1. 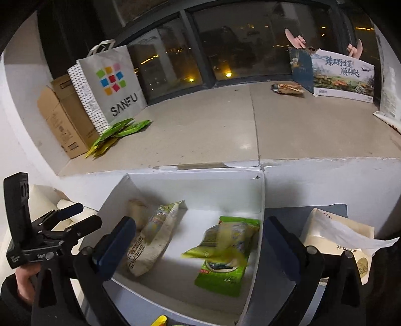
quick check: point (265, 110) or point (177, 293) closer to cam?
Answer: Point (177, 293)
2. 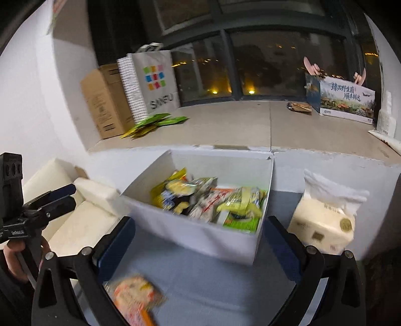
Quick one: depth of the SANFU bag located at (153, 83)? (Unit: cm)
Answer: 68.6 cm
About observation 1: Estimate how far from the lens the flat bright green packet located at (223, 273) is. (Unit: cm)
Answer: 20.7 cm
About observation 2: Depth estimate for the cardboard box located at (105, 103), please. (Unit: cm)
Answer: 60.7 cm
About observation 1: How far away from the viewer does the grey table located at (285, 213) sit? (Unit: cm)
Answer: 26.2 cm
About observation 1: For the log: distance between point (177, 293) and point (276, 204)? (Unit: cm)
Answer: 24.8 cm
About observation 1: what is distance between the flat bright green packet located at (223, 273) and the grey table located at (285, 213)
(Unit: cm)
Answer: 16.6 cm
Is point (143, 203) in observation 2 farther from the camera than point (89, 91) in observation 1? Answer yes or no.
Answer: No
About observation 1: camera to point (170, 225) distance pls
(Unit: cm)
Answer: 29.5 cm
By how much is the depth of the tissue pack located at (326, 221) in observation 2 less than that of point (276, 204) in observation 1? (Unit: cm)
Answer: 8.8 cm
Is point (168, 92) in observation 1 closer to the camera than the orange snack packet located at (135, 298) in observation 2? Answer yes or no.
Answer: No
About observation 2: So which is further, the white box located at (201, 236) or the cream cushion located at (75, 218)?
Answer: The cream cushion
